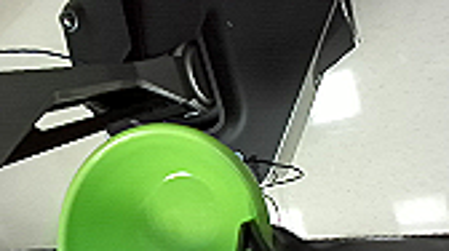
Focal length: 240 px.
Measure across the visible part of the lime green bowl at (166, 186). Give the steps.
True size ≈ 12.7 cm
Opposite edges: (68, 186), (257, 186)
Size in the image = 257 - 68 = 189 px
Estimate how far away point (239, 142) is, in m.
0.451
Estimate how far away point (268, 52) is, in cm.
41.3
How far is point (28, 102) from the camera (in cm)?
21.1
